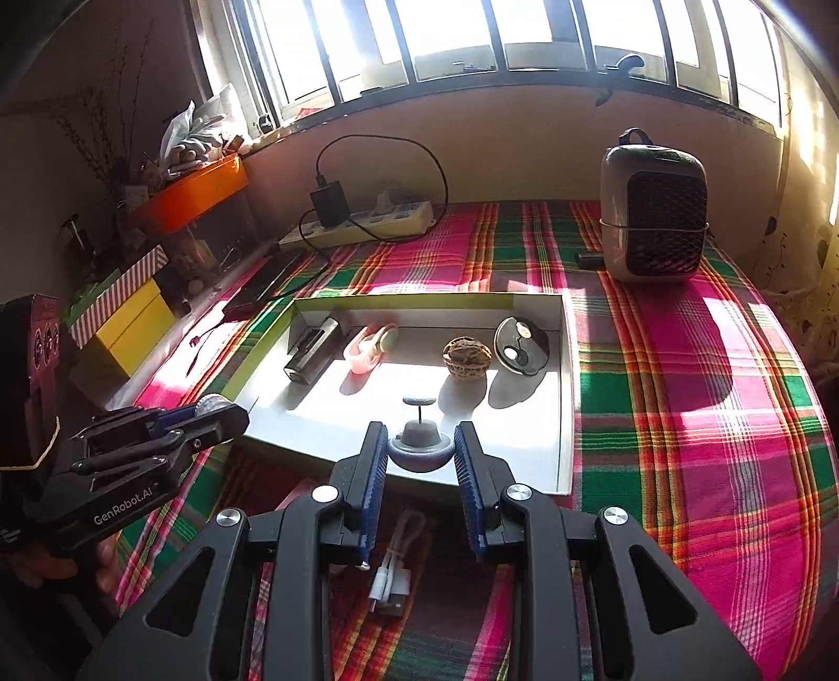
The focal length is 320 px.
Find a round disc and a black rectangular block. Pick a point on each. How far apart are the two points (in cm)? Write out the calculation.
Round disc: at (520, 341), depth: about 21.3 cm
Black rectangular block: at (310, 349), depth: about 25.4 cm
Difference across the image: about 15.9 cm
Depth difference = 25.4 - 21.3 = 4.1 cm
Straight-line distance = sqrt(difference across the image^2 + depth difference^2) = sqrt(15.9^2 + 4.1^2) = 16.4 cm
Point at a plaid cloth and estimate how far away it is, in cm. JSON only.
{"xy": [682, 393], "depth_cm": 16.8}
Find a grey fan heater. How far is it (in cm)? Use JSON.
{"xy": [653, 210], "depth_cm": 20.0}
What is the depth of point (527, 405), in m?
0.196
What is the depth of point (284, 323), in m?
0.285
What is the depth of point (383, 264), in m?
0.386
